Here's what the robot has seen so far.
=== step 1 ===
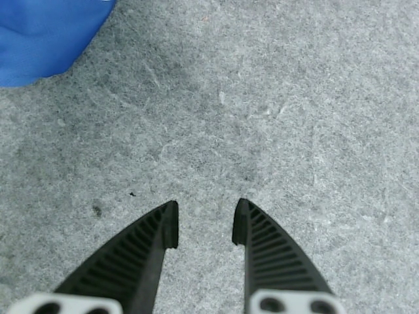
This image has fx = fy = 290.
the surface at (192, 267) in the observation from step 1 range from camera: 0.217 m
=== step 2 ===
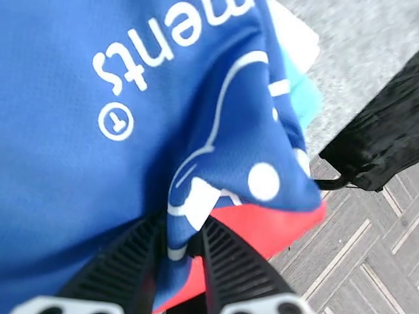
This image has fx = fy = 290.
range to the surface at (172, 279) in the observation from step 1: 0.215 m
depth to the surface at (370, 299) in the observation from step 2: 1.302 m
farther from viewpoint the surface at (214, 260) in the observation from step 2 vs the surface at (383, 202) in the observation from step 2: the surface at (383, 202) in the observation from step 2
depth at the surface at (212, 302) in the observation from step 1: 0.217 m
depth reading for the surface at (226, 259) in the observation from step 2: 0.094 m
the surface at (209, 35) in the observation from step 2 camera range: 0.132 m
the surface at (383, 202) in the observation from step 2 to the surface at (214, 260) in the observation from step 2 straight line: 1.415 m
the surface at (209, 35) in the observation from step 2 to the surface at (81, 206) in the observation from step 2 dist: 0.095 m
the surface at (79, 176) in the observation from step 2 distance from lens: 0.129 m
